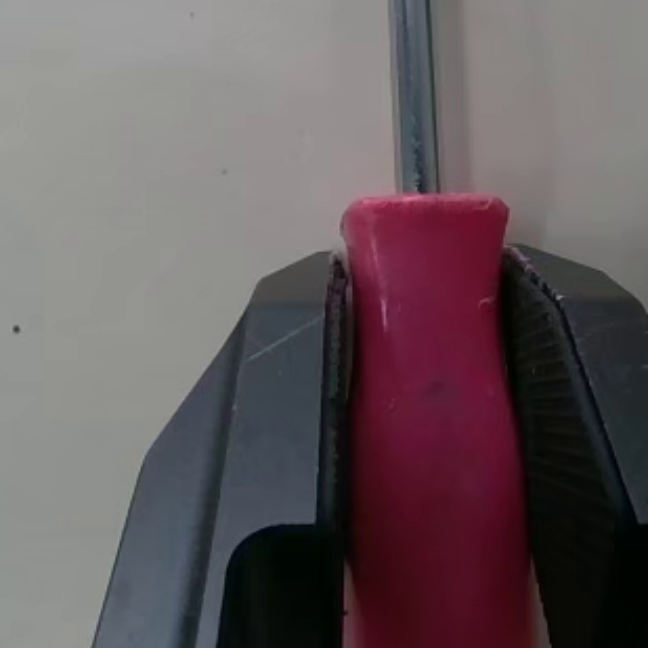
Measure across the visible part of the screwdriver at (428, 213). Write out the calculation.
True span: about 1.8 cm
Opposite edges: (344, 214), (506, 213)
Apparent span = sqrt((506 - 344)^2 + (214 - 213)^2) = 162 px
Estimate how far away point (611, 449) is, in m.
0.063
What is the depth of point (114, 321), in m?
0.106
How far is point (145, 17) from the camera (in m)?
0.114
